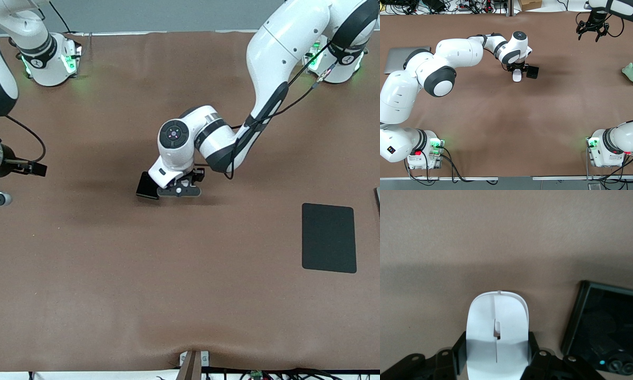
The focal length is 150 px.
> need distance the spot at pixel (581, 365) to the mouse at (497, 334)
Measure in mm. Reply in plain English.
Taking depth into account, the spot at pixel (581, 365) and the mouse at (497, 334) are 70 mm apart.
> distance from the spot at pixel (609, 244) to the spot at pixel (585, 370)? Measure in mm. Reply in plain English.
Between the spot at pixel (609, 244) and the spot at pixel (585, 370), the distance is 106 mm.
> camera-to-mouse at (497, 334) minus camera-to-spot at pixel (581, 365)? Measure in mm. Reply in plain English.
Along the optical axis, the mouse at (497, 334) lies beyond the spot at pixel (581, 365) by 38 mm.
